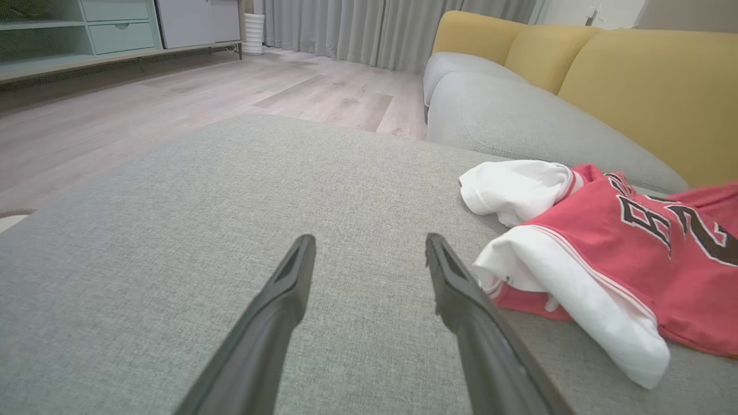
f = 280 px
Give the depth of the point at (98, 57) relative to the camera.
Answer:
Estimated at 1.372 m.
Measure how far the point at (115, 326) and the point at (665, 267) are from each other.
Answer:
Best guess: 0.361 m.
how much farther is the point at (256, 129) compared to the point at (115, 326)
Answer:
About 0.238 m further away.
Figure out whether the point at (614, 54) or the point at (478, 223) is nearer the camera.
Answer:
Should be the point at (478, 223).
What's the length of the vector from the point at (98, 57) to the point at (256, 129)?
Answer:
Approximately 1.739 m.
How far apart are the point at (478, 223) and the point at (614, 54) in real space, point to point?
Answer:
Just about 1.326 m.
